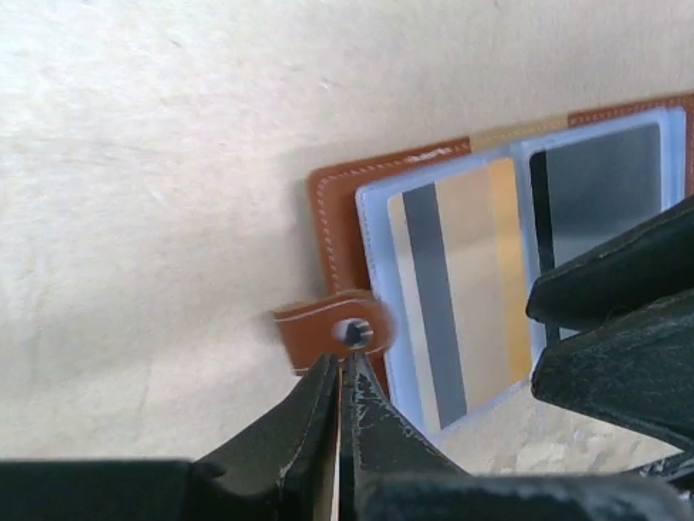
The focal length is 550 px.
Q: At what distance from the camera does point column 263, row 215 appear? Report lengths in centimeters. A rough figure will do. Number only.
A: 17
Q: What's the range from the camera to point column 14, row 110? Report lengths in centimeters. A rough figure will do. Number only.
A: 15
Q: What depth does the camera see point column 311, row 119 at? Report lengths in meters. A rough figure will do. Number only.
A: 0.17
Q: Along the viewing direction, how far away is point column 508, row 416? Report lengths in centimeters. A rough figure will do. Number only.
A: 23
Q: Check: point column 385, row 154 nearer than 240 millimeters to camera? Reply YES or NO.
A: YES
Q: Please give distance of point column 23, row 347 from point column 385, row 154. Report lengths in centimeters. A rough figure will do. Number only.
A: 12
